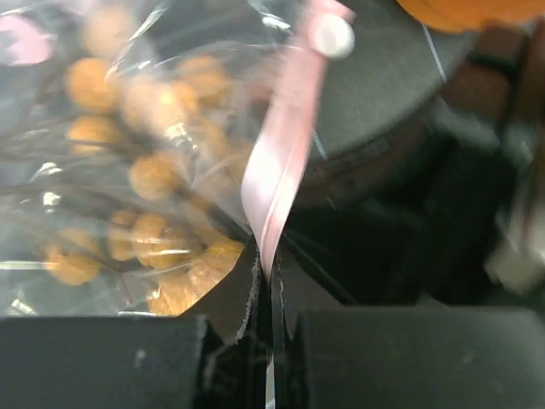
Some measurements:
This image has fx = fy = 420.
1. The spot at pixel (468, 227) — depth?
Roughly 3.4 inches from the viewpoint.
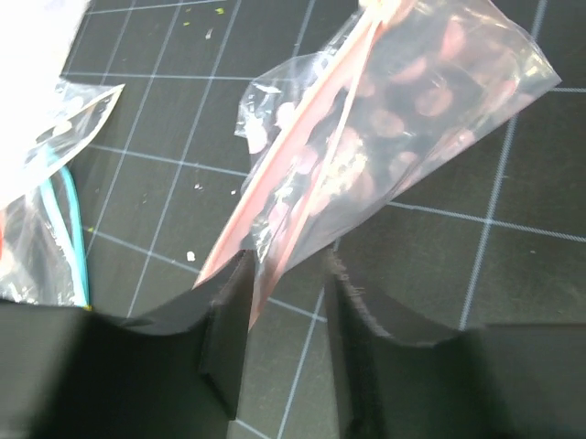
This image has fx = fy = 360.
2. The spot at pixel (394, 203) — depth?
Roughly 11.6 inches from the viewpoint.
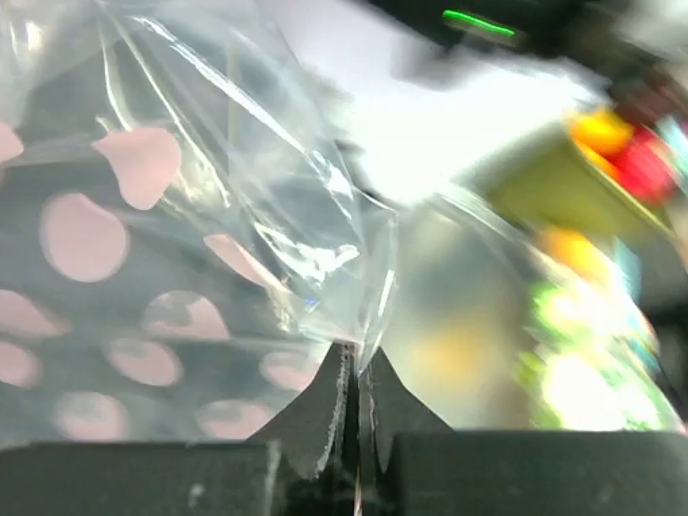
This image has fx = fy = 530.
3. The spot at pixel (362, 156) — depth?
Roughly 15.3 inches from the viewpoint.
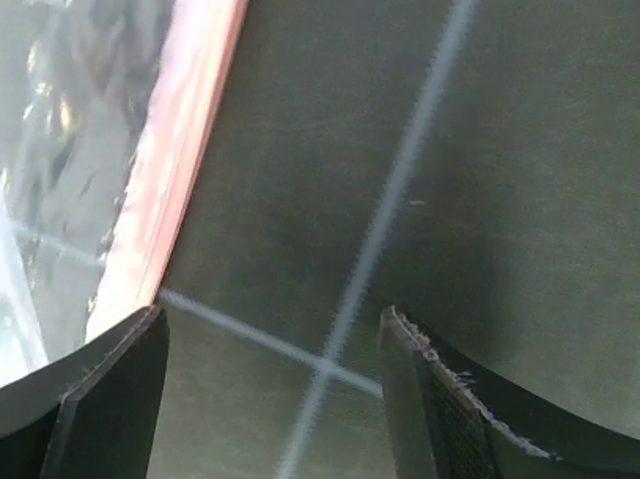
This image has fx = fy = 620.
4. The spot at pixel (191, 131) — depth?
Roughly 6.2 inches from the viewpoint.
